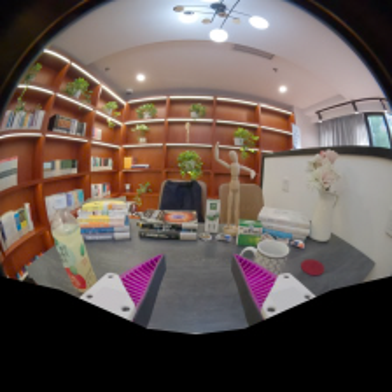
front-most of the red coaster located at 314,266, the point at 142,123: the red coaster located at 314,266
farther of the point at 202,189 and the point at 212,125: the point at 212,125
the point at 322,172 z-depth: 0.41 meters
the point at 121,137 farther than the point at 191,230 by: 1.79 meters
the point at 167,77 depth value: 1.79 meters
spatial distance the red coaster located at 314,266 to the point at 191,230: 0.45 meters
